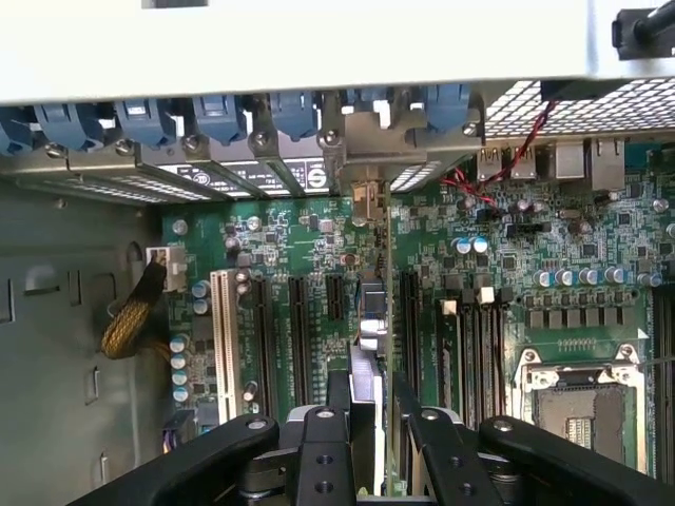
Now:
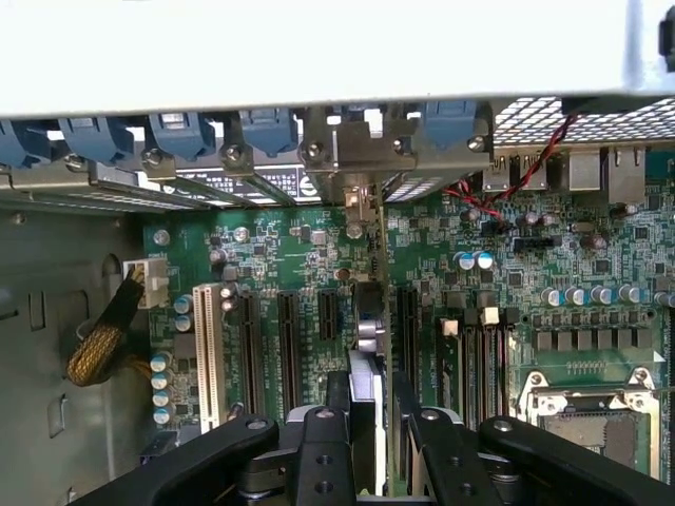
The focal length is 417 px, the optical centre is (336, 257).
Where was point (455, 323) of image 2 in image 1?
[453, 303]
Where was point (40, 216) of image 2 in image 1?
[77, 202]
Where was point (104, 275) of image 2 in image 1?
[128, 261]
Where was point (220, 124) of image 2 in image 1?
[250, 114]
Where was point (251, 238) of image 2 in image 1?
[263, 227]
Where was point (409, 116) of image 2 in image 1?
[412, 106]
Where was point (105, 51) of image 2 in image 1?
[177, 47]
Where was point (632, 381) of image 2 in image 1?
[618, 356]
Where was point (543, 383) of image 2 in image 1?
[536, 359]
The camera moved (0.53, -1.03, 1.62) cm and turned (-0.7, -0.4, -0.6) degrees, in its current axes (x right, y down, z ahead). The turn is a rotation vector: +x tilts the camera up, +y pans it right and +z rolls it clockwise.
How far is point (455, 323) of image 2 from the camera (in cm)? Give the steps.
Same point in image 1: (453, 303)
Lens distortion: small
Without the rotation = (453, 303) rotated by (0.7, 0.4, 0.6) degrees = (456, 299)
Disparity in y = 299 - 323 = -24 px
Pixels from centre = 299 - 257 = 42 px
Depth = (focal length × move down - pixels from centre × move ahead) / disparity = (417 × (-1.03) - 42 × 1.62) / (-24) = (-429.51 - 68.04) / (-24) = -497.55 / (-24) = 20.7 cm
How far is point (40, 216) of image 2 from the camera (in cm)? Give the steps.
Same point in image 1: (77, 202)
Lens distortion: small
Without the rotation = (77, 202) rotated by (0.7, 0.4, 0.6) degrees = (81, 194)
Disparity in x = 81 - 40 = 41 px
Pixels from centre = 81 - 336 = -255 px
Depth = (focal length × move right - pixels from centre × move ahead) / disparity = (417 × 0.53 - (-255) × 1.62) / 41 = (221.01 - (-413.1)) / 41 = 634.11 / 41 = 15.5 cm
